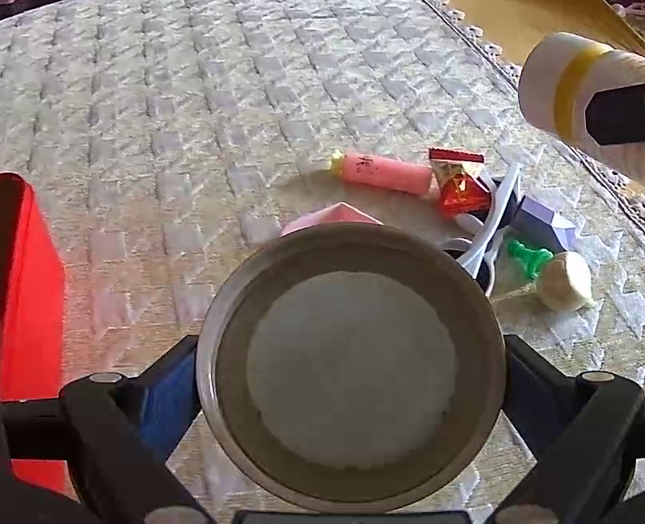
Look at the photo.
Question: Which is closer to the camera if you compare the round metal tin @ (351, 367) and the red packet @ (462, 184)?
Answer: The round metal tin.

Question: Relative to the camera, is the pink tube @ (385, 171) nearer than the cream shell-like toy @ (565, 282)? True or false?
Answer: False.

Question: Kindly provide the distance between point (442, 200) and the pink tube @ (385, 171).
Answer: Roughly 4 centimetres.

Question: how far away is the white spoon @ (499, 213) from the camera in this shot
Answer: Roughly 30 centimetres.

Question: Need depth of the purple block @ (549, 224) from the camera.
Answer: Roughly 31 centimetres.

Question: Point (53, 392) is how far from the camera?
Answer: Roughly 25 centimetres.

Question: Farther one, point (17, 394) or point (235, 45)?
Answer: Point (235, 45).

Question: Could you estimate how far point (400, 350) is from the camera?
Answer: Roughly 14 centimetres.

